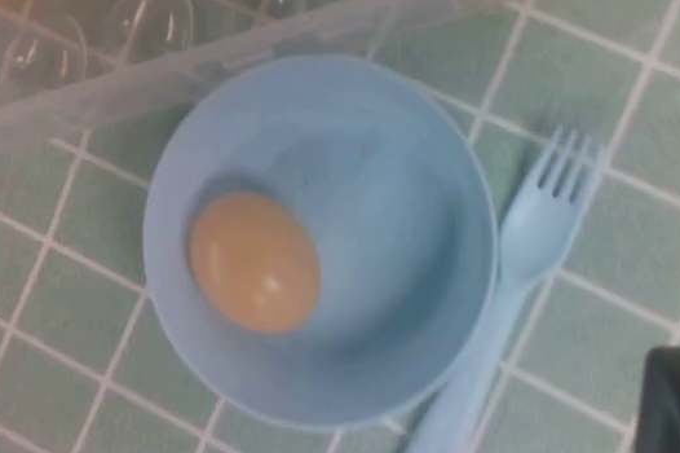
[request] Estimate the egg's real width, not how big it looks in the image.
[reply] 4.2 centimetres
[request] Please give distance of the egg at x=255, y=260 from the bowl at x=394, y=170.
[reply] 6.5 centimetres
